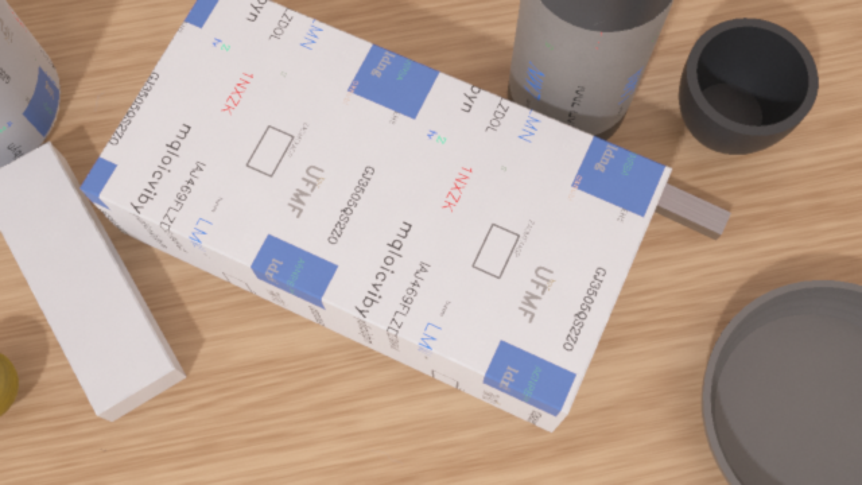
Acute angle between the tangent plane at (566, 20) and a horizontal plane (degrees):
89
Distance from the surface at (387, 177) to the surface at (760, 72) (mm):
174
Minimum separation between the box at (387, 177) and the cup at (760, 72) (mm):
33
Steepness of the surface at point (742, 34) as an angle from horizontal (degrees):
88
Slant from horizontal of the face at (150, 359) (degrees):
0
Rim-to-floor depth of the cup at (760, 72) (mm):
35
